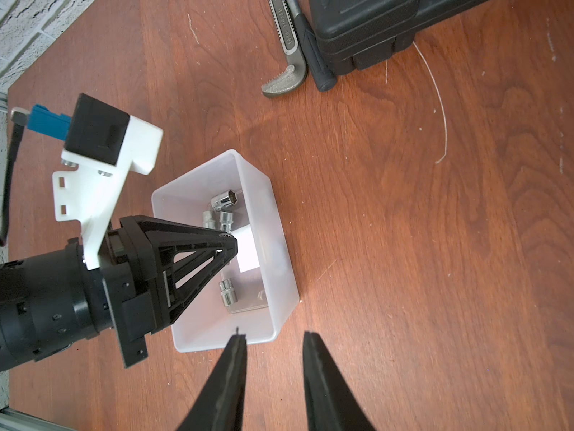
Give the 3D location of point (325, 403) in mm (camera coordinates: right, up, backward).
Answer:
(10, -45, -64)

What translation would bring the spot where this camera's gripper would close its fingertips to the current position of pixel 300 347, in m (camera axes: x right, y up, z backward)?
(0.017, -0.074, -0.148)

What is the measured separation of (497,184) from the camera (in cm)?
19.2

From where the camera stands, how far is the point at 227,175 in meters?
0.237

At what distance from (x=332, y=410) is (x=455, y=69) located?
247 millimetres

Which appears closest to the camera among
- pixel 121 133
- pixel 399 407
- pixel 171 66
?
pixel 121 133

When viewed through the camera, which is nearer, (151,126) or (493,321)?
(151,126)

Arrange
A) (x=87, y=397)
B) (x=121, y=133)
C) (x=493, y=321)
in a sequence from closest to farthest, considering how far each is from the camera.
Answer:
(x=121, y=133), (x=493, y=321), (x=87, y=397)

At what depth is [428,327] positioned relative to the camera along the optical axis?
205 millimetres

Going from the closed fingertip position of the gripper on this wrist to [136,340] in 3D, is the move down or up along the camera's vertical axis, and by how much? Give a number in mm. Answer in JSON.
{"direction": "down", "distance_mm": 25}

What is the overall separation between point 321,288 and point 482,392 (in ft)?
0.448

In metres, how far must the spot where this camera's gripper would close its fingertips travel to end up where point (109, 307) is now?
0.108

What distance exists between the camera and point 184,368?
30.3 centimetres

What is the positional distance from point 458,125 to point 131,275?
260 millimetres

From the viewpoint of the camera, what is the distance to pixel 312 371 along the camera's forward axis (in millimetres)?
77

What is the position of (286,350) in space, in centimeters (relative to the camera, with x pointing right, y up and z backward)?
(-0.2, -12.8, -25.0)

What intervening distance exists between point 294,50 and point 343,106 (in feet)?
0.248

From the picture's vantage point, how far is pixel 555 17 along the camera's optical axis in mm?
182

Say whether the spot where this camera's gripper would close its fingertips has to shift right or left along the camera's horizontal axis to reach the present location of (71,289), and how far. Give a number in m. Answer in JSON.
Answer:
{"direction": "left", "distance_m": 0.124}

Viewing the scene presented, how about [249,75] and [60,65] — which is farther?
[60,65]

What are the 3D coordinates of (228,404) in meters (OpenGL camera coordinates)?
(-0.016, -0.047, -0.064)

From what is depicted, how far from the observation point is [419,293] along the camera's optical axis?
20.8cm

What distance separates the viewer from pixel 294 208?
0.252 meters

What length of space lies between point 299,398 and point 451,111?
0.280 m

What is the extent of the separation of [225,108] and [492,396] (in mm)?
352

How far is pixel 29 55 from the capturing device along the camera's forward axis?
546mm

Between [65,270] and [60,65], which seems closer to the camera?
[65,270]
